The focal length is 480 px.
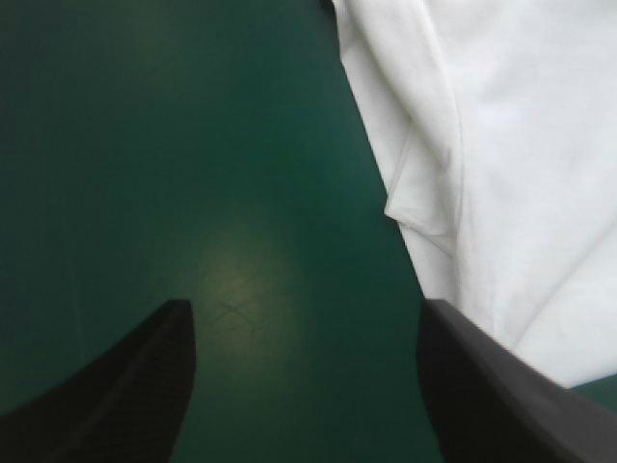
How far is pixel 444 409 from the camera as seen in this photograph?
0.100 metres

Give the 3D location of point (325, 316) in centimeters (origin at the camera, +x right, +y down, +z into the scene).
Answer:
(1.2, 6.5, 28.2)

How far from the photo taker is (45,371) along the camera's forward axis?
332 millimetres

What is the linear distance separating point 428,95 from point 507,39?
5.4 centimetres

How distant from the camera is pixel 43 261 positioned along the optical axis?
327 millimetres

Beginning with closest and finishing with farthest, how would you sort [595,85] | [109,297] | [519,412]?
[519,412] < [595,85] < [109,297]

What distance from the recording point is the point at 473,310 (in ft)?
0.776

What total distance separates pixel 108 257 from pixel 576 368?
0.923 ft

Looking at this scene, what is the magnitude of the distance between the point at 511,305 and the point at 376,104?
12.7cm

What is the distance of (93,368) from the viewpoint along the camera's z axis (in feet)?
0.276

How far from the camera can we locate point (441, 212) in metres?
0.260

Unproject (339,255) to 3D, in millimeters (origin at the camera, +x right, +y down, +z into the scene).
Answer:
(21, 28, 277)

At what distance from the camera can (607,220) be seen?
24.2 cm

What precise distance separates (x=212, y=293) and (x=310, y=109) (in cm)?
12.8

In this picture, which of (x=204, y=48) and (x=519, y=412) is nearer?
(x=519, y=412)

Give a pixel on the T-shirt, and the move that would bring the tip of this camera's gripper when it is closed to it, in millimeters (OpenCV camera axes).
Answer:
(501, 145), offset (102, -64, 131)

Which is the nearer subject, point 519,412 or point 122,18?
point 519,412

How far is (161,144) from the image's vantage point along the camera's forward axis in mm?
300
